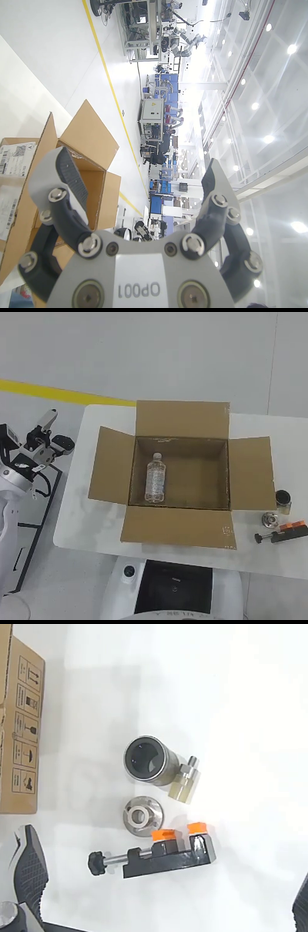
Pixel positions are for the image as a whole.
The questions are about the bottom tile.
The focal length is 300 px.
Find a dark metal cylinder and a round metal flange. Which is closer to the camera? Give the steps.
Dark metal cylinder: at (149, 762), depth ≈ 35.4 cm
Round metal flange: at (142, 815), depth ≈ 39.9 cm
Compare the depths: 35.4 < 39.9
Closer: dark metal cylinder
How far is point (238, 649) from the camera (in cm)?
38.7
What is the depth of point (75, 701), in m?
0.438
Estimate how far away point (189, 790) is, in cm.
39.6
